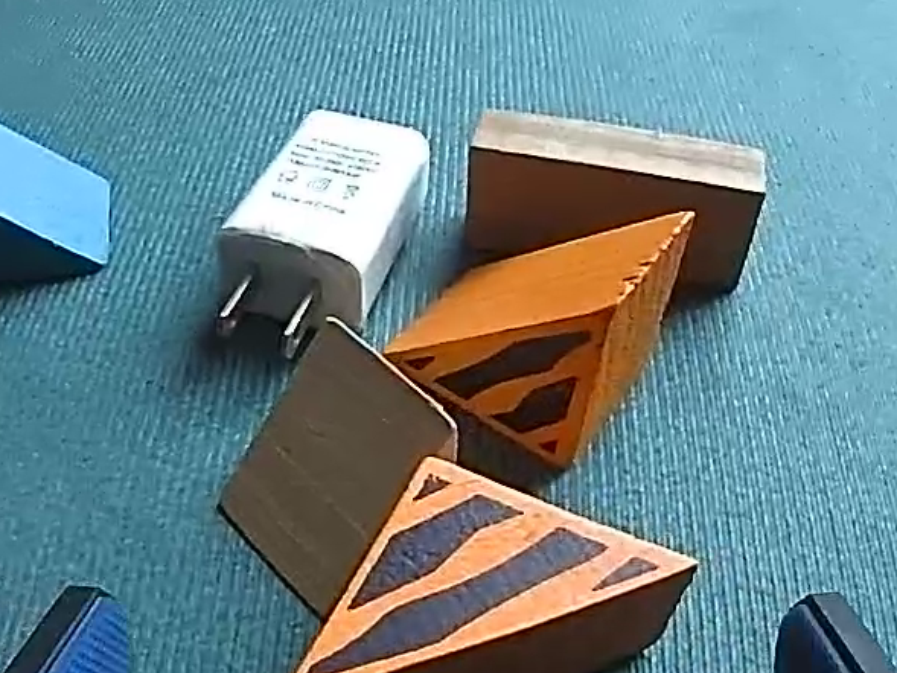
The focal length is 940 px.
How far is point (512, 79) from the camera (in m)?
0.24
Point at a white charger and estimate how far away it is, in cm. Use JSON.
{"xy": [314, 235], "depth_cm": 16.8}
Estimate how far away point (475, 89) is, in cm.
23.9
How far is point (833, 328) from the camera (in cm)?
18.7
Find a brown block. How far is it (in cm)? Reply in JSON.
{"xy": [542, 180], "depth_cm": 18.2}
